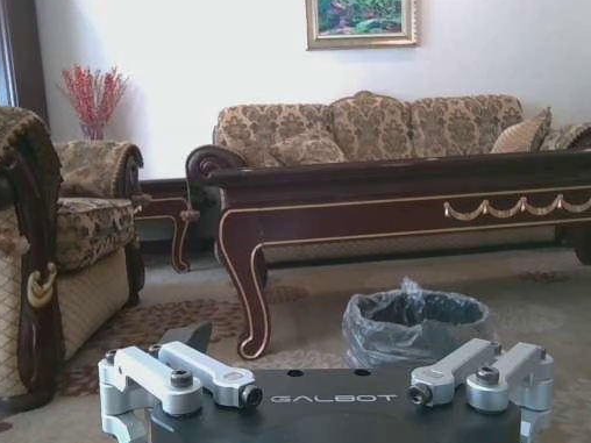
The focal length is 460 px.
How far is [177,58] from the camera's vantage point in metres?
3.115

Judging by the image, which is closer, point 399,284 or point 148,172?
point 399,284

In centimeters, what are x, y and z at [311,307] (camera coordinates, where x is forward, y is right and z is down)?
(166.6, 5.7, 31.4)

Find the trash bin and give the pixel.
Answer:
(414, 326)

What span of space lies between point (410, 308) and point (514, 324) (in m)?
0.704

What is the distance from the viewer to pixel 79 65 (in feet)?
10.052

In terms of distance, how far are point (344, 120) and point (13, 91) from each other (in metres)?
2.001

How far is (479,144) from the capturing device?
296.0cm

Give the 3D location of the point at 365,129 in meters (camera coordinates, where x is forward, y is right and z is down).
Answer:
(2.966, 0.455, -0.593)

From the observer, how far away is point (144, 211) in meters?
2.366

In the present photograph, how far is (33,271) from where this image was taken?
1.002 m

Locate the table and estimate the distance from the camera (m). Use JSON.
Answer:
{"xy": [434, 190], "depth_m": 1.222}

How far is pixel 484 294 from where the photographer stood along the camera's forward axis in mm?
1667

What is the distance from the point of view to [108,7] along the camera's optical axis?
9.991ft

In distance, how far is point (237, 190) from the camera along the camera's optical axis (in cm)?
117.4

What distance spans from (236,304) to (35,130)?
1027 millimetres

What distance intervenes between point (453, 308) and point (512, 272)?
1.380 m

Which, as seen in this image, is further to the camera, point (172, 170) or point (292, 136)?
point (172, 170)

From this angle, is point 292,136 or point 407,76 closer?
point 292,136
